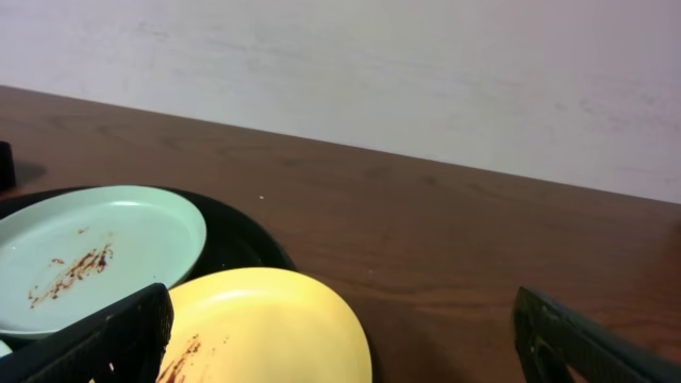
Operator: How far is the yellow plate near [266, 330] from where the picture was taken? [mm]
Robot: 255 millimeters
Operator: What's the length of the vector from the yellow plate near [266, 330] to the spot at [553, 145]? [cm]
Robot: 56.3 centimeters
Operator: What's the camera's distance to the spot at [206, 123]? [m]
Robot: 0.615 meters
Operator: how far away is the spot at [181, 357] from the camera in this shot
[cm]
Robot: 23.4 centimeters
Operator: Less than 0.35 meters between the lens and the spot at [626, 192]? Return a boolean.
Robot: False
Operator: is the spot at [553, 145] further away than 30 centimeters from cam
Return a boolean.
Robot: True
